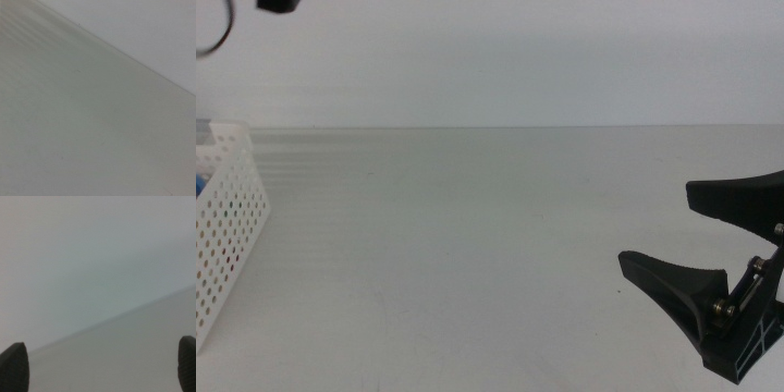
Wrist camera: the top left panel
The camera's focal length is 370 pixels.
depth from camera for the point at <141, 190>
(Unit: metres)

0.459 m.

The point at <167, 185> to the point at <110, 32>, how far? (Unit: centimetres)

35.6 cm.

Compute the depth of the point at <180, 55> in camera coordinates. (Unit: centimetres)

64.1 cm.

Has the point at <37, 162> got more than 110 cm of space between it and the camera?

No.

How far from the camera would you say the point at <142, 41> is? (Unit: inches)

26.9 in.

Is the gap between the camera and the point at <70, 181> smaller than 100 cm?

Yes.

